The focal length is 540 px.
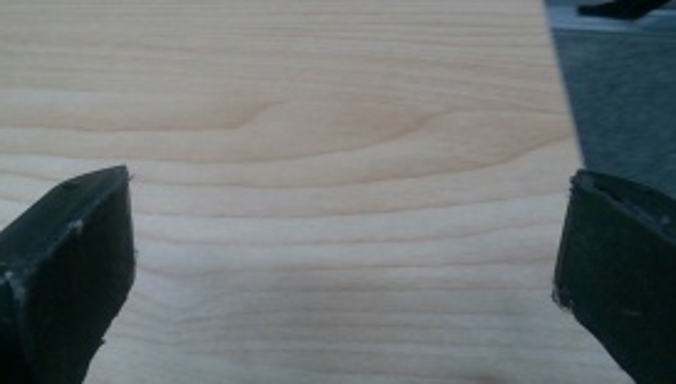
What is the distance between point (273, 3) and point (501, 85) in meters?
0.096

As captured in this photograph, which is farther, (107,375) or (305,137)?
(305,137)

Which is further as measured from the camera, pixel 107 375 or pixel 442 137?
pixel 442 137

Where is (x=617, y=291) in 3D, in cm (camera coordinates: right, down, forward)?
(4.2, 1.5, 8.5)

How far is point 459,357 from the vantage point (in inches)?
4.82

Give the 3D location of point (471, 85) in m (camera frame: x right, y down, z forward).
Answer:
(0.043, -0.035, 0.180)

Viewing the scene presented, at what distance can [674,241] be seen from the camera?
2.93 inches

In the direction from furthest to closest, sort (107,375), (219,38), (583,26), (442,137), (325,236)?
1. (583,26)
2. (219,38)
3. (442,137)
4. (325,236)
5. (107,375)

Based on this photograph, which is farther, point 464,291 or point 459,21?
point 459,21

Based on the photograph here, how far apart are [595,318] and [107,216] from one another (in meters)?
0.079

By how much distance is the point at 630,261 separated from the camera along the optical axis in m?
0.082

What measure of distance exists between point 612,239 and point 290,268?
0.075 m

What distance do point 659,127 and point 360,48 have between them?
1.049 metres

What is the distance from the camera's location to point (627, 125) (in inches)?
41.80

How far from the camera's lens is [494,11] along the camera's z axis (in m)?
0.207

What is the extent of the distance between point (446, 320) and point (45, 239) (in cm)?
9.1

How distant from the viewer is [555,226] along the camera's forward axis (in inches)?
5.68

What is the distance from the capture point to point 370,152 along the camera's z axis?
0.161m

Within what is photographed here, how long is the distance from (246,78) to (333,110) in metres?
0.035

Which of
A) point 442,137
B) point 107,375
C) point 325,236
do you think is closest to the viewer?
point 107,375

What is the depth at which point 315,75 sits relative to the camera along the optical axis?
18.5 cm

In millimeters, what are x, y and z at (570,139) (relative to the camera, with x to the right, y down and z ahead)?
(68, -15, 164)

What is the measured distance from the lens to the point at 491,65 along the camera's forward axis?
18.6 centimetres
